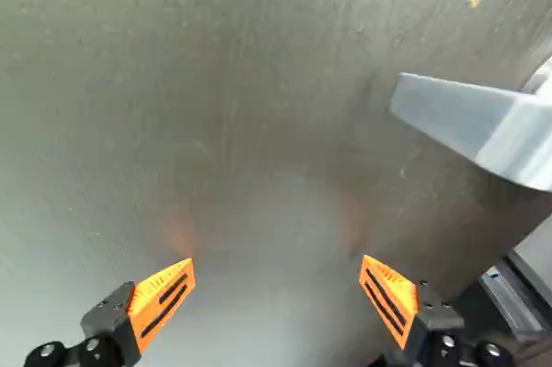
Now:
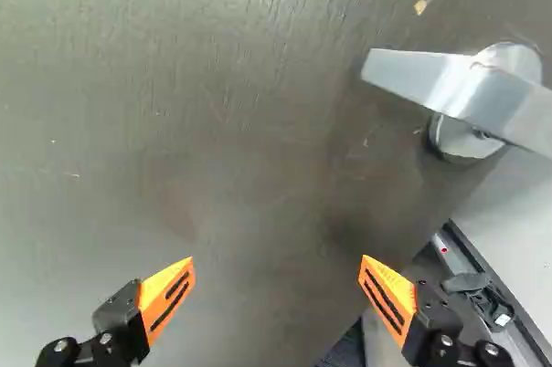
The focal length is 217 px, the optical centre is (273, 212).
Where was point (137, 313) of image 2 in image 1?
on the gripper
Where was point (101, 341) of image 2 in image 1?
on the gripper
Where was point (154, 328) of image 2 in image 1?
on the gripper
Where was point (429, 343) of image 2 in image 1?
on the gripper
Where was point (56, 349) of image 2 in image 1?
on the gripper
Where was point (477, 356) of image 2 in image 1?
on the gripper
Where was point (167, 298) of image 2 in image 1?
on the gripper
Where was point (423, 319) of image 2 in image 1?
on the gripper
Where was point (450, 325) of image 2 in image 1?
on the gripper
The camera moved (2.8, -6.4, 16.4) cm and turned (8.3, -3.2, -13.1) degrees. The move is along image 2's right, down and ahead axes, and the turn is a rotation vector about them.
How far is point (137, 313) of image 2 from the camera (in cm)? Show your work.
Match in image 1: it moves with the camera, so can't triangulate
Depth by eye ≈ 11.3 cm
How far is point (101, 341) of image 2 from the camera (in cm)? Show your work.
Match in image 1: it moves with the camera, so can't triangulate
Depth by eye ≈ 9.8 cm
